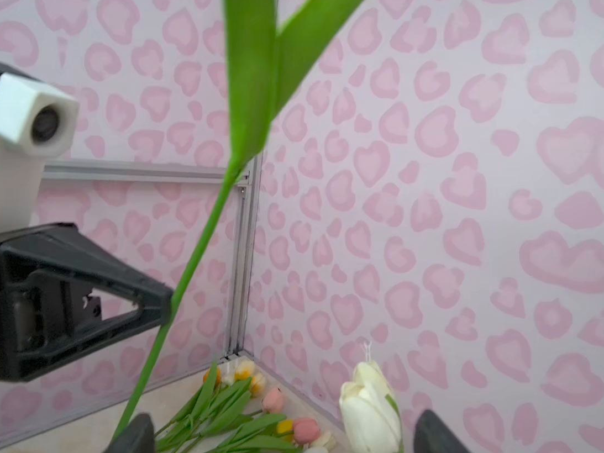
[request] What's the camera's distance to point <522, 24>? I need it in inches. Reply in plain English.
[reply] Along the camera's viewing axis, point <522, 24> is 20 in out.
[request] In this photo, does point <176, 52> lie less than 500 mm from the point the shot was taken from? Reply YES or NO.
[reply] NO.
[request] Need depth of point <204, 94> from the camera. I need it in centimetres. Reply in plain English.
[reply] The distance from the camera to point <204, 94> is 74 cm.
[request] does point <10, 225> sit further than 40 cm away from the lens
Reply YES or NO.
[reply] NO.
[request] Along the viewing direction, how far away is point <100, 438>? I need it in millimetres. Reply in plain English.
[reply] Point <100, 438> has a depth from the camera of 578 mm.
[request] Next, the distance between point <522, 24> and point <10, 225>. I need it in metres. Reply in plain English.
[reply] From point <522, 24> to point <10, 225> it is 0.60 m.
